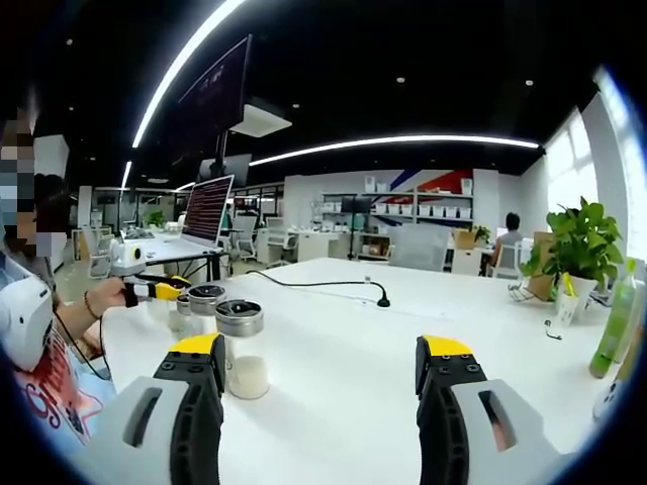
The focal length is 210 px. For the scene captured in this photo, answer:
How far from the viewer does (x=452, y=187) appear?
4329 millimetres

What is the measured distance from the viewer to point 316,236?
12.718 feet

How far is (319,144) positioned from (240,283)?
4124 mm

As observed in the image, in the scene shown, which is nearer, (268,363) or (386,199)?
(268,363)

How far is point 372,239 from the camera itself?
546.3cm

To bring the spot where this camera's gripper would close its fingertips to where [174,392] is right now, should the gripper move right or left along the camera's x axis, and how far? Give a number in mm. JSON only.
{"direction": "left", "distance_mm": 63}

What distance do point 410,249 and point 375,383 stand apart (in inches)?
56.02

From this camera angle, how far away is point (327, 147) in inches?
155.35

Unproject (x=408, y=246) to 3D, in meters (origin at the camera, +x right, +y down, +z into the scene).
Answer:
(0.669, 0.037, 1.537)

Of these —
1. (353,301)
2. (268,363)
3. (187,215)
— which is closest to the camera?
(268,363)

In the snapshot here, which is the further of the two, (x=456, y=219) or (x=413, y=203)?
(x=413, y=203)

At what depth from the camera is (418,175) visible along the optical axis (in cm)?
481.6

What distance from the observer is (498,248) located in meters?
1.919

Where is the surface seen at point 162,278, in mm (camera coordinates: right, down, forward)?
(-335, 78, 350)

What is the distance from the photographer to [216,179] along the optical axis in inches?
27.27

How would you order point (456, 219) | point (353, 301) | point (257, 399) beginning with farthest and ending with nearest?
point (456, 219)
point (353, 301)
point (257, 399)

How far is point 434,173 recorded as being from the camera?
4.583 m

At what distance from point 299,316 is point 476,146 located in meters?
5.019

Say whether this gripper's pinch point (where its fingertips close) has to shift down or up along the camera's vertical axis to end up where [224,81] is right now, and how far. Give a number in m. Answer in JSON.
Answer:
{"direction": "up", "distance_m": 0.581}

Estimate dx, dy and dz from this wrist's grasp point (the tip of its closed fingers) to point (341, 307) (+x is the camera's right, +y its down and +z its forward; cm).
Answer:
(4.0, 11.9, 41.0)

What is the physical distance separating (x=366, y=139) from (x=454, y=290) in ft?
11.620

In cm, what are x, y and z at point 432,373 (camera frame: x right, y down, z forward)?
(4.6, 5.6, 6.8)

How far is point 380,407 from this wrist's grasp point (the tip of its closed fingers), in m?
0.177

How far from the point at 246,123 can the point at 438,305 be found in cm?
350.4

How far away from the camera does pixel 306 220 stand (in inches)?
225.66

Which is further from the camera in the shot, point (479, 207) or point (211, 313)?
point (479, 207)

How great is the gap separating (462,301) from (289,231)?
3662mm
